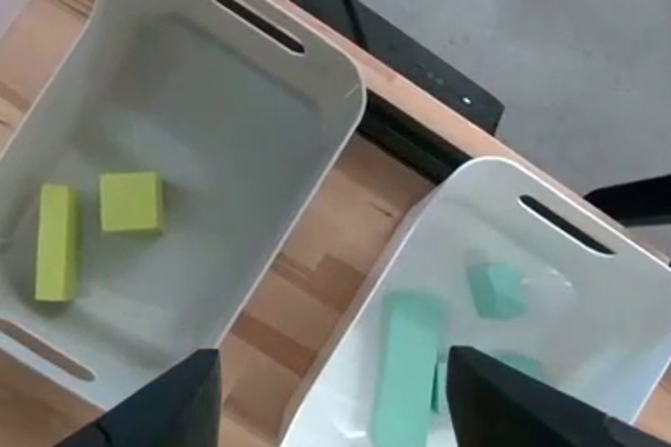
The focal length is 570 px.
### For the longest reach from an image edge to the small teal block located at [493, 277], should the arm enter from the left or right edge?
left

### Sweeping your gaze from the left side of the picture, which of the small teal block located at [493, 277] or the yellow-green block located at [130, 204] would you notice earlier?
the yellow-green block

